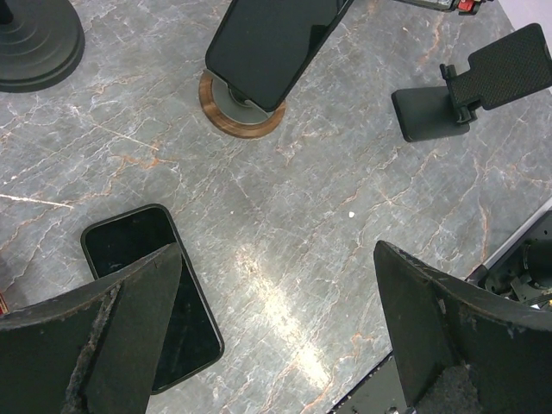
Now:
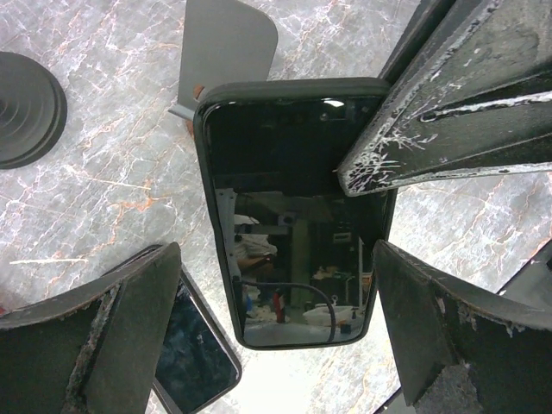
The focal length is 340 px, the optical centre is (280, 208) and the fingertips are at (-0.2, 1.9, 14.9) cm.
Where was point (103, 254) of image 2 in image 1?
[93, 205]
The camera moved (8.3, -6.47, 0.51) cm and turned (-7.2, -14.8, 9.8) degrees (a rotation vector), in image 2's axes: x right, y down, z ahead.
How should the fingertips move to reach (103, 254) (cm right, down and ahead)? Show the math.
Same point in image 1: (93, 205)
Lens distortion: small
With the camera's turn undone = (93, 205) rotated by (7.2, 14.8, -9.8) degrees = (193, 186)
Disparity in x = 193 - 103 = 90 px
Pixels from centre = 193 - 280 = -87 px
Depth = (focal length · move right - pixels from centre · move ahead) / disparity = (340 · 8.3 - (-87) · 0.51) / 90 = (2822 - (-44.37)) / 90 = 2866.37 / 90 = 31.8 cm
Right of the camera ≈ -16.8 cm
Down from the camera ≈ 4.4 cm
From the fingertips = (right, down, depth) - fingertips = (-16.8, 4.4, 31.8) - (-0.2, 1.9, 14.9) = (-16.6, 2.5, 16.9) cm
Between the fingers? no
